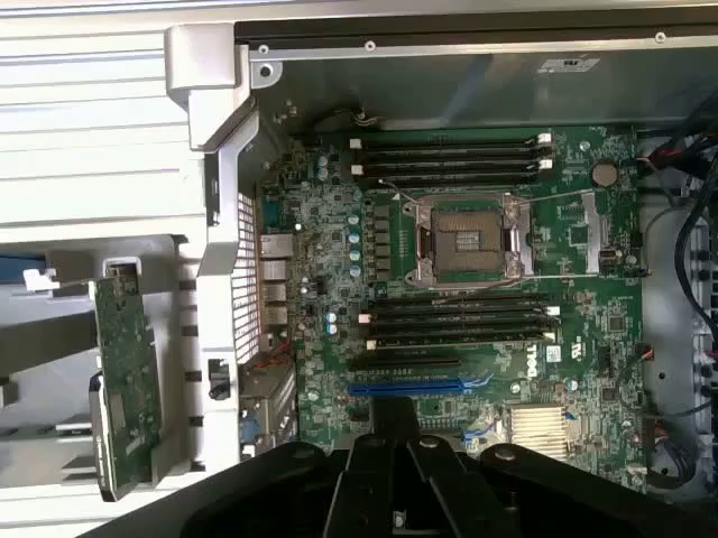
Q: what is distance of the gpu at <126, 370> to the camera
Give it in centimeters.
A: Looks like 31.7 centimeters.
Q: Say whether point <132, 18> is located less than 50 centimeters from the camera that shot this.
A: Yes.
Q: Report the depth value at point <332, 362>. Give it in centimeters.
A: It's about 35.8 centimeters away.
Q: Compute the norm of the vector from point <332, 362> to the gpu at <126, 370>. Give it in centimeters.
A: approx 15.3 centimeters
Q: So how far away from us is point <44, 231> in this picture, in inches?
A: About 14.9 inches from the camera.
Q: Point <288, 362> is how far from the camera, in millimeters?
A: Depth: 335 millimeters.
